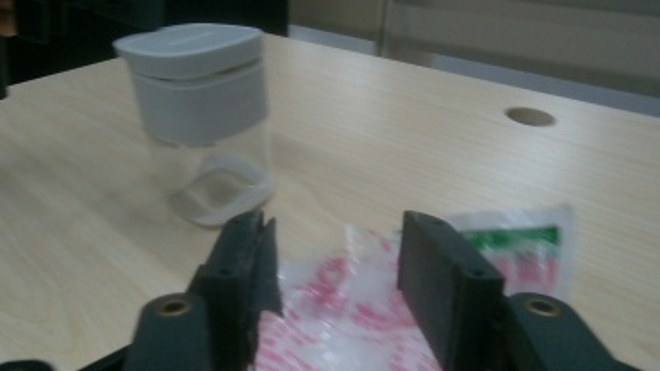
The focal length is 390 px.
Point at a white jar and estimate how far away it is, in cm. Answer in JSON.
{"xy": [193, 61], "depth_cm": 20.6}
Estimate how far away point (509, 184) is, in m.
0.32
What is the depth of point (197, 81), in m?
0.21
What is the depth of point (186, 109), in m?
0.22
